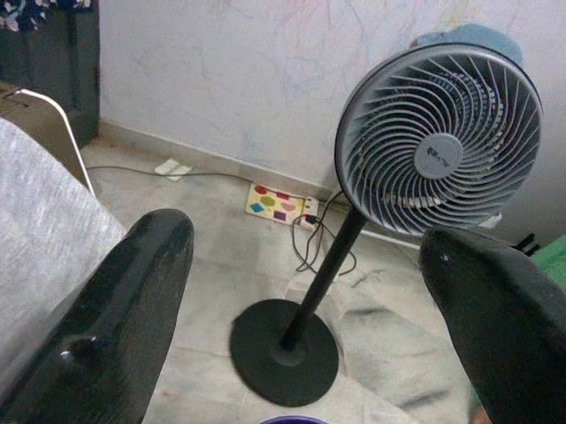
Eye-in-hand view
the camera and pixel (245, 319) more than 200 cm apart?
Answer: nope
checking depth order, pixel (294, 177) or pixel (323, 326) nearer the camera?
Answer: pixel (323, 326)
Tell me how far into the scene pixel (372, 276) sits, measured from the camera.
Answer: 125.8 cm
